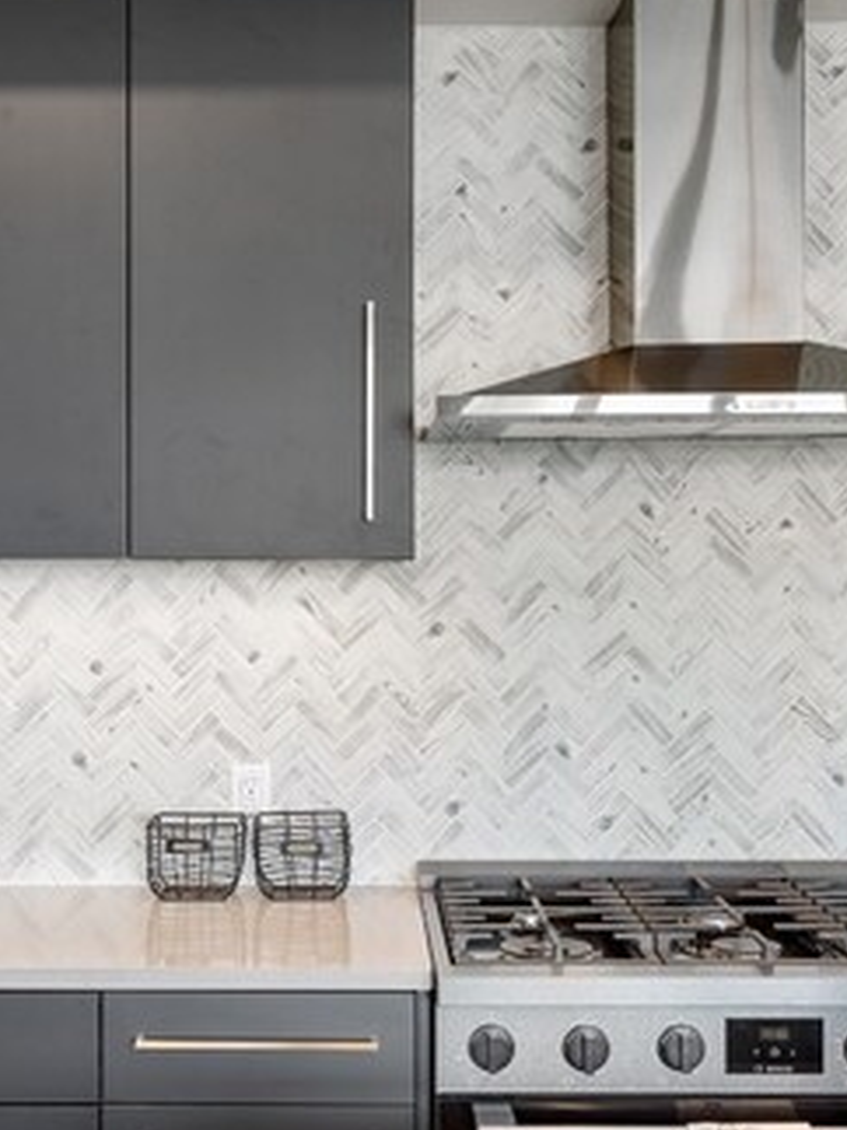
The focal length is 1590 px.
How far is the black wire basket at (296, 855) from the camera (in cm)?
257.6
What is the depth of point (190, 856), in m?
2.584
